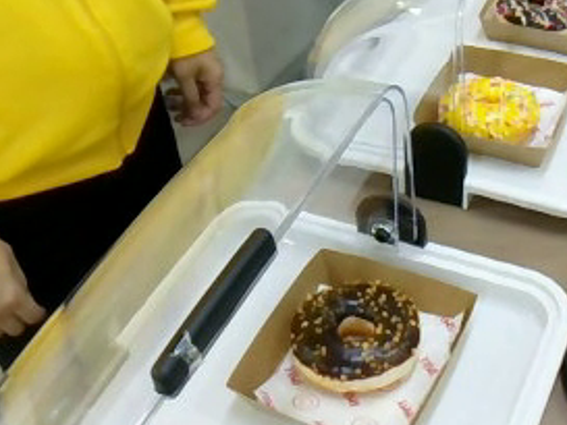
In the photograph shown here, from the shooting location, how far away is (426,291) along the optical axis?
545 mm

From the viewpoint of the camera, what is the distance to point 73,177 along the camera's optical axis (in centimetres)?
67.3

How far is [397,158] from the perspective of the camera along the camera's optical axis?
0.503 m

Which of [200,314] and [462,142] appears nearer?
[200,314]

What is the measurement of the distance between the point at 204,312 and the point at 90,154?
393mm

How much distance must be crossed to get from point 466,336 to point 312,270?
12.7 centimetres

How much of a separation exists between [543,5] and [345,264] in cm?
44.2

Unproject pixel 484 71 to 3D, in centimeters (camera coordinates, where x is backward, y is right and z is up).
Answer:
(-77.1, 21.0, 15.4)

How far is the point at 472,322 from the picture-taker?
53.5cm

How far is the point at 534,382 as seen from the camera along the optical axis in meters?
0.470

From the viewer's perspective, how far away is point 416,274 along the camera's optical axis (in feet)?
1.787

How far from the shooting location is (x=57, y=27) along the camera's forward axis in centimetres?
57.1

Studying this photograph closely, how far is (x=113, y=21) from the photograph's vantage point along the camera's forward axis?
61.3cm

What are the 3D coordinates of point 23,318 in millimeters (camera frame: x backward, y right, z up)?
(-627, -228, -87)

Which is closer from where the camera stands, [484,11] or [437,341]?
[437,341]

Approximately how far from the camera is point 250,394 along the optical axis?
1.630 feet

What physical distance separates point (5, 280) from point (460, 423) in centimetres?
38.7

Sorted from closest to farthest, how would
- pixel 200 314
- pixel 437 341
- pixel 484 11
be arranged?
pixel 200 314 < pixel 437 341 < pixel 484 11

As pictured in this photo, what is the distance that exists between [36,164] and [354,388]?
1.113 ft

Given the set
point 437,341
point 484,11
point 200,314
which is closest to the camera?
point 200,314

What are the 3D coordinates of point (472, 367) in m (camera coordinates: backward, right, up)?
(-0.508, 0.133, -0.108)

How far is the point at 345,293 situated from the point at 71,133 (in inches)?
10.95

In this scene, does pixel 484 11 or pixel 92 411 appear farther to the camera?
pixel 484 11
